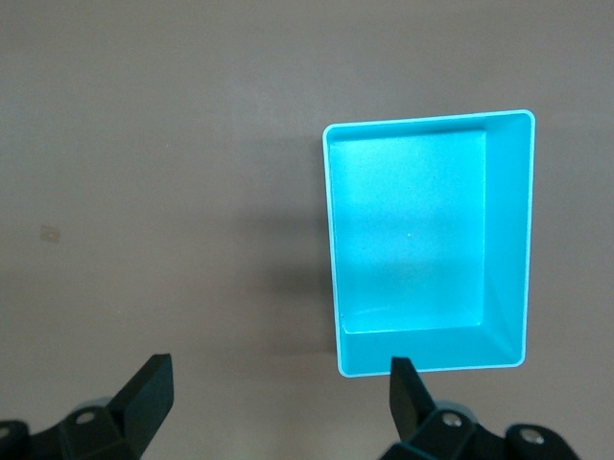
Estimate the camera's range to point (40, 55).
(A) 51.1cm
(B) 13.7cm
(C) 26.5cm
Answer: A
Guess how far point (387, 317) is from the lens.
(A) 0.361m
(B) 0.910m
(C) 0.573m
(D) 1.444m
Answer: C
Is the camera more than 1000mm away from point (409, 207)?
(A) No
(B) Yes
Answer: A
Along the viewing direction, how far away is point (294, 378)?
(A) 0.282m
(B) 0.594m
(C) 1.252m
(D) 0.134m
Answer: B
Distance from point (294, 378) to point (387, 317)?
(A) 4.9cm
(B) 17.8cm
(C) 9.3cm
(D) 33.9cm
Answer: B
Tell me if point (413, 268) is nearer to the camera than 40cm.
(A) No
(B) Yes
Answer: A
